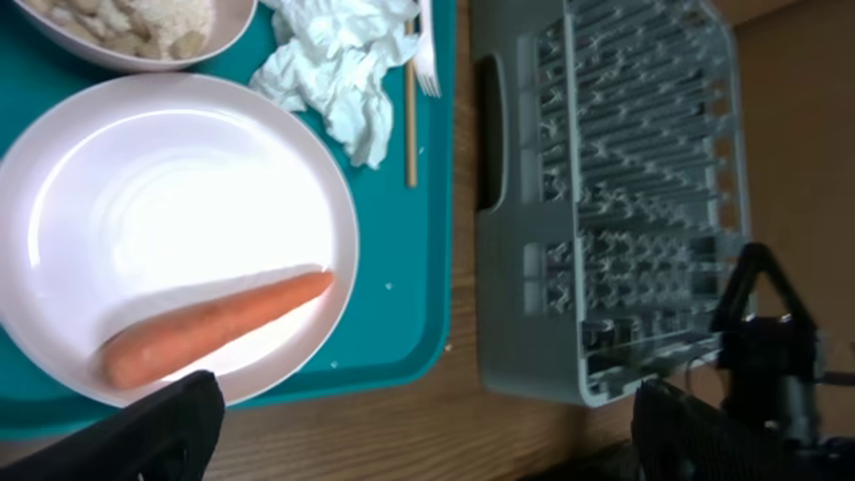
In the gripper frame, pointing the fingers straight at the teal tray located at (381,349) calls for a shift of 36 mm to the left and 149 mm down.
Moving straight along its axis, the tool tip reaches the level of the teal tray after 193 mm.
